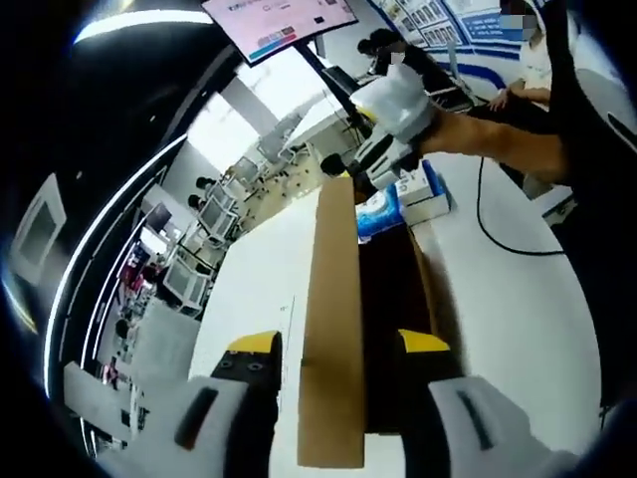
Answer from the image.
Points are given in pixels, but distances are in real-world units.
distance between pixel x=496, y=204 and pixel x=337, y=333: 38.9 cm.
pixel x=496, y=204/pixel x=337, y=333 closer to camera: Pixel x=337, y=333.
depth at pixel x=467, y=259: 30.0 cm.
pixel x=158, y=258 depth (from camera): 365.6 cm.
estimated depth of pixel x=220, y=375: 6.3 cm.
